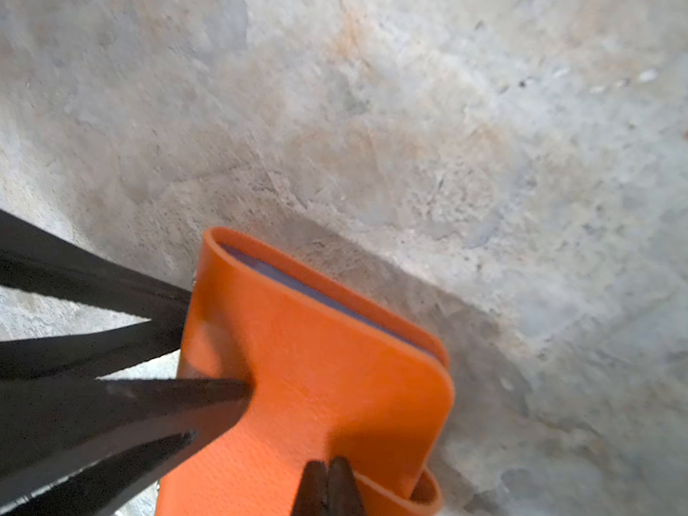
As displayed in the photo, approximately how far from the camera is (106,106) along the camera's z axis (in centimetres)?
12.8

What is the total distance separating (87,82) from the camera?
0.427 feet

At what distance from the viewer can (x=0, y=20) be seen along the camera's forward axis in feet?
0.471

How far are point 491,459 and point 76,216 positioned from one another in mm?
159

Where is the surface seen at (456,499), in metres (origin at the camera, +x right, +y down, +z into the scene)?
(0.028, 0.057, 0.101)

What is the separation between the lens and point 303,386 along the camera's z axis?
95 millimetres

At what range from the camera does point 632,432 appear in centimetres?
8.3

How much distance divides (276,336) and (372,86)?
0.196 feet

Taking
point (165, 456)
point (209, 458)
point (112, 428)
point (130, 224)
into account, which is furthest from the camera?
point (130, 224)

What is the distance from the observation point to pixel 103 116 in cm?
13.0

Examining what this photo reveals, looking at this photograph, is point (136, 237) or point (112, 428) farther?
point (136, 237)

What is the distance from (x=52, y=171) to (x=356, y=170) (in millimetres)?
128

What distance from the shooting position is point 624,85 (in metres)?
0.073

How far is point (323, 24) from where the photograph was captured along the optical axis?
93 millimetres

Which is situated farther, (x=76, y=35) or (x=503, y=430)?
(x=76, y=35)

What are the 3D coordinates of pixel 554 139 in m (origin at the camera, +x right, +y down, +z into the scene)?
(0.041, -0.022, 0.079)

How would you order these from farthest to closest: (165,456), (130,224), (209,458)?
(130,224) > (209,458) > (165,456)

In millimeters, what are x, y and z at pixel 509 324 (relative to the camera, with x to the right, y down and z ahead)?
(36, 14, 89)

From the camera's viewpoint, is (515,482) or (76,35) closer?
(515,482)

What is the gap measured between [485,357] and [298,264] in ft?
0.164

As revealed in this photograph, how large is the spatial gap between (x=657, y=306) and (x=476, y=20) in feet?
0.204

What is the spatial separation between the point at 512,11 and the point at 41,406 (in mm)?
107

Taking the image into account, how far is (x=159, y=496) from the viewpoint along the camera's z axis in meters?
0.123
